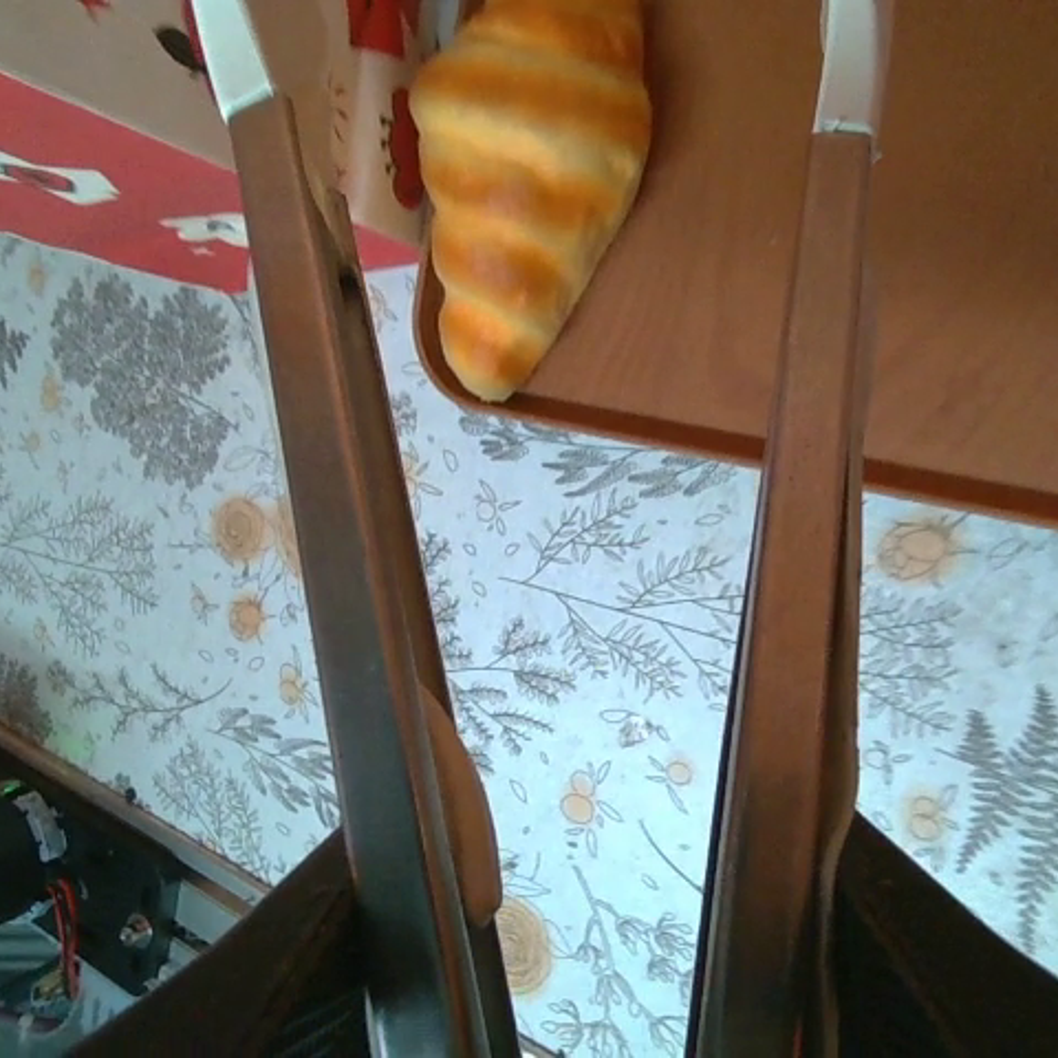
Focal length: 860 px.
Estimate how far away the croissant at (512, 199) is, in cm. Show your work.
True size ~ 6.5 cm
Endpoints: (430, 207), (637, 188)
Size in pixels = sqrt((637 - 430)**2 + (207 - 188)**2) = 208 px
Distance from the camera = focal length * true size / size in pixels = 860 * 6.5 / 208 = 26.9 cm
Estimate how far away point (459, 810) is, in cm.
7.1
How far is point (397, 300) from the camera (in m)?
0.329
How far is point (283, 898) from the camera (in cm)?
7.0
